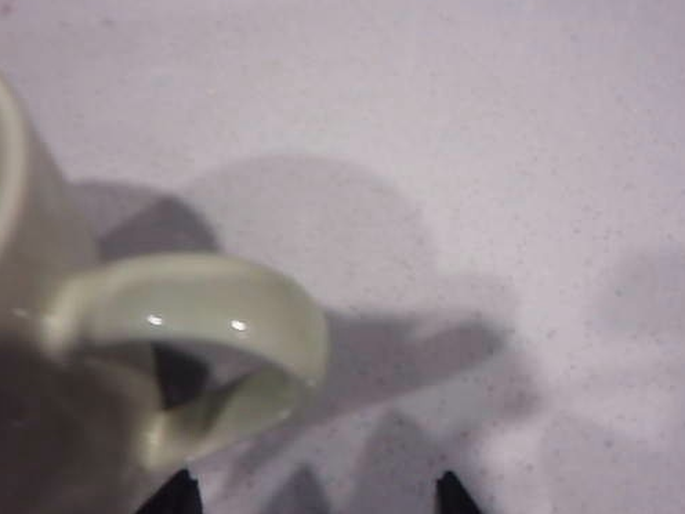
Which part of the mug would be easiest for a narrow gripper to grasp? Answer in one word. Handle
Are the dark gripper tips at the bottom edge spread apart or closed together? spread apart
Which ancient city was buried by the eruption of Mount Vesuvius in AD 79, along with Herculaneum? Pompeii
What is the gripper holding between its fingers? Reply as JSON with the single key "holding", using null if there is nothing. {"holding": null}
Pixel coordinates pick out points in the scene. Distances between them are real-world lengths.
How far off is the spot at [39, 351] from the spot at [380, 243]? Around 11.8 cm.
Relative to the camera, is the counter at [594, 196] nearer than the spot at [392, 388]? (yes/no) No.
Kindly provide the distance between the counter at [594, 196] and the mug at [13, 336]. Around 17.3 cm.
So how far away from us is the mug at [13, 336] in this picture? Around 8.5 cm.
